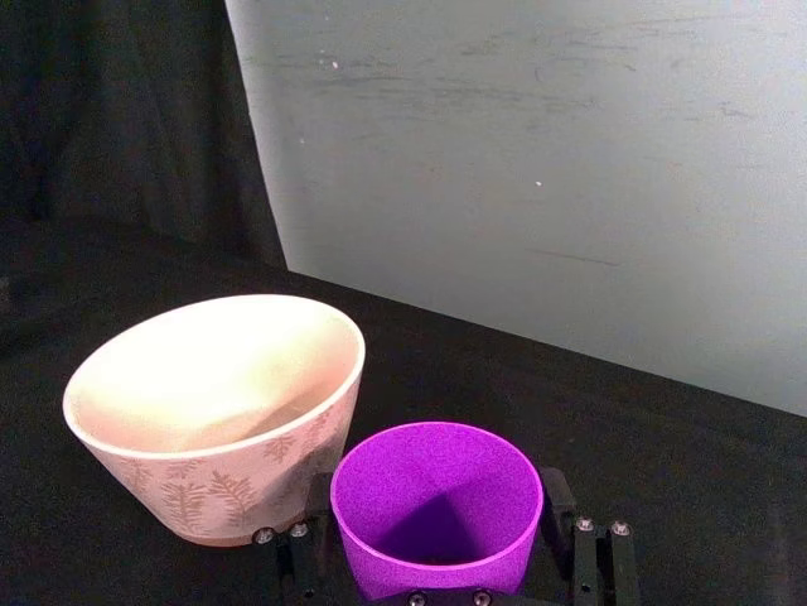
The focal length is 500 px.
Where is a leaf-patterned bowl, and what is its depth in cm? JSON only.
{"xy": [213, 486], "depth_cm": 18.8}
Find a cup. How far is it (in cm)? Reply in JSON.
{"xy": [434, 504], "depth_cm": 16.4}
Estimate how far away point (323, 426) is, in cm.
20.4
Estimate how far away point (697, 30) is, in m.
0.482
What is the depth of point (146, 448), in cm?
25.1
